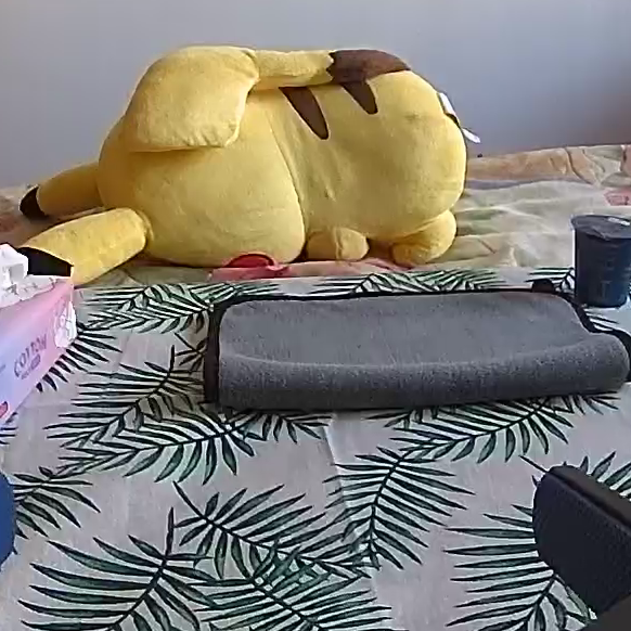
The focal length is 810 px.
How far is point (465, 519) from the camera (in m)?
0.39
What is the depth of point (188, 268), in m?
0.78
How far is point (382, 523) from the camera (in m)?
0.39
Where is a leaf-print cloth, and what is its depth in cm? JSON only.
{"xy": [196, 546], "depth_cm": 37.7}
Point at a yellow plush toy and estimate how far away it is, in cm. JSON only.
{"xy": [281, 155], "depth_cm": 80.0}
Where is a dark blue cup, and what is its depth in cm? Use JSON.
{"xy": [606, 243], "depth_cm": 63.0}
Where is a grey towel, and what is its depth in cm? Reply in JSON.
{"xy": [474, 346], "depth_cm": 55.2}
